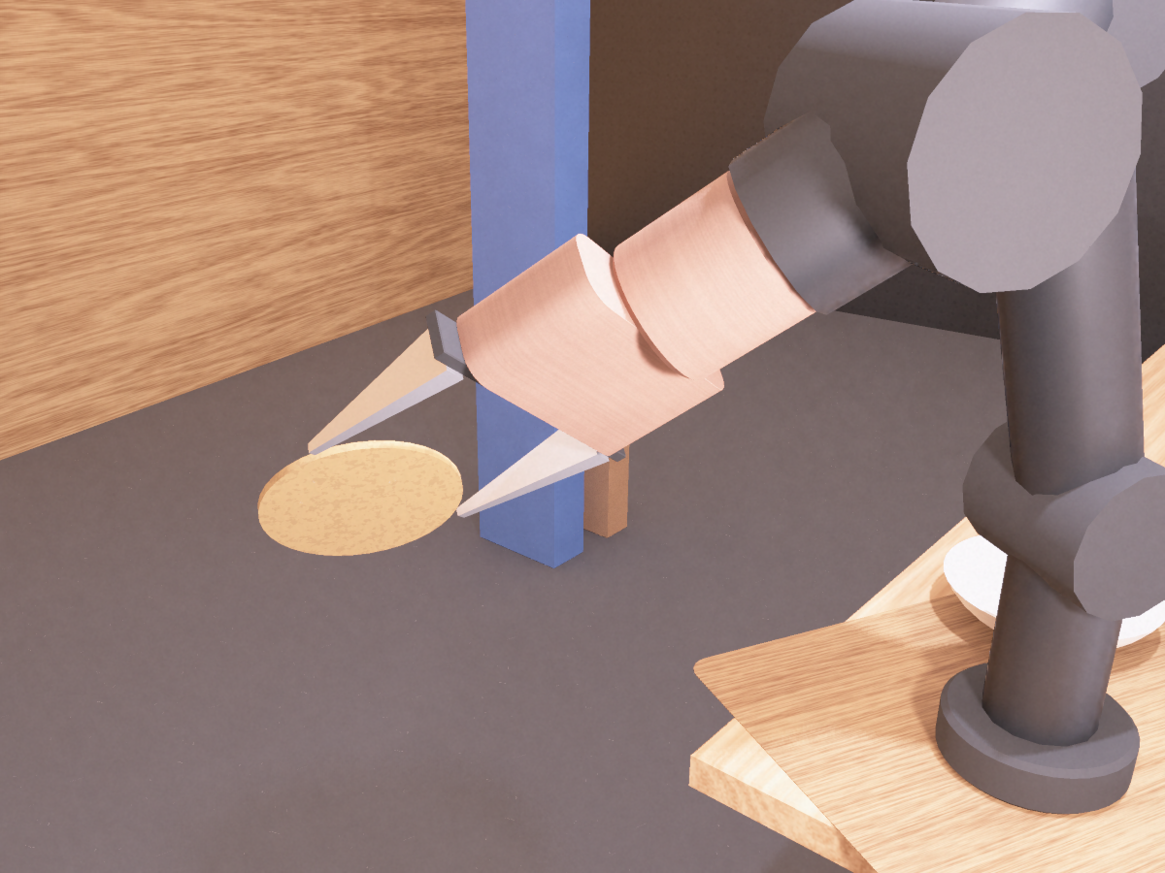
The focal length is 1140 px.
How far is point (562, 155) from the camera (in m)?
2.11
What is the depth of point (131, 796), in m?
1.77
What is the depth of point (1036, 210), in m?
0.40
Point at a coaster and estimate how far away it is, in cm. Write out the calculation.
Location: (359, 498)
Edges: (258, 516), (460, 479)
Apparent size = sqrt((460 - 258)^2 + (516 - 479)^2) = 205 px
Physical size: about 9.5 cm
Distance = focal length * physical size / apparent size = 1140 * 9.5 / 205 = 52.8 cm
